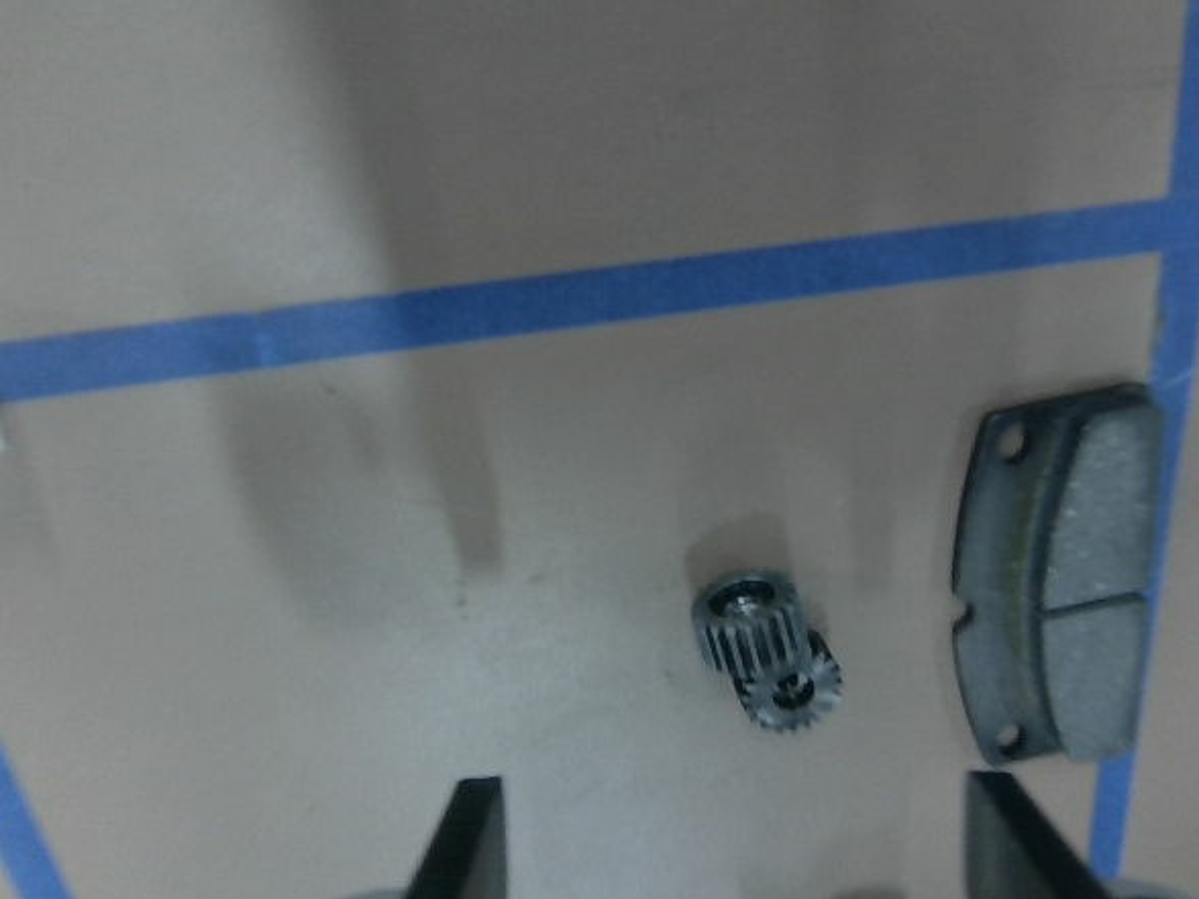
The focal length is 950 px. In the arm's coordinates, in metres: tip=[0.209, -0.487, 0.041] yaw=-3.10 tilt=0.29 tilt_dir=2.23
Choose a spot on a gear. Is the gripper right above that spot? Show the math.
Gear: at (790, 698)
Going straight down, the gripper lands at: (683, 678)
Error right in the picture ≈ 0.021 m
Error up in the picture ≈ -0.003 m
Picture right, in the arm's axes = (cos(yaw), sin(yaw)) = (cos(-3.10), sin(-3.10)) = (-0.999, -0.042)
Picture up, in the arm's axes = (-sin(yaw), cos(yaw)) = (0.042, -0.999)
Move = error right × picture right + error up × picture up = 0.021 × (-0.999, -0.042) + (-0.003) × (0.042, -0.999) = (-0.021, 0.002) m
Goal = tip + move = (0.209, -0.487) + (-0.021, 0.002) = (0.188, -0.485) m
Length of the move = √((-0.021)² + 0.002²) = 0.021 m
Lined up (within 0.02 m)? 0.021 ≥ 0.02, so no
